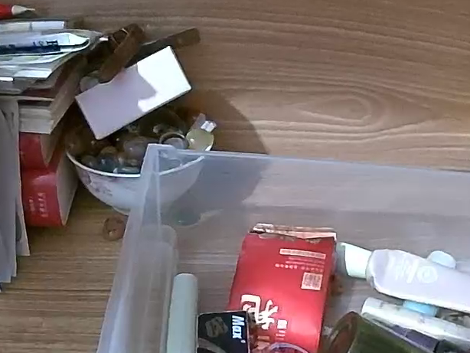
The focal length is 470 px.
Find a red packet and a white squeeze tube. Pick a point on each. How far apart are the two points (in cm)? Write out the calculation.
Red packet: pixel (282, 269), depth ≈ 26.6 cm
White squeeze tube: pixel (185, 293), depth ≈ 25.9 cm
Difference across the image ≈ 5.6 cm
Depth difference = 26.6 − 25.9 = 0.7 cm
Distance = √(difference across the image² + depth difference²) = √(5.6² + 0.7²) = 5.6 cm
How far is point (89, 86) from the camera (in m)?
0.286
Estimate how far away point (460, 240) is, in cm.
33.7
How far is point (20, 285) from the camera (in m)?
0.270
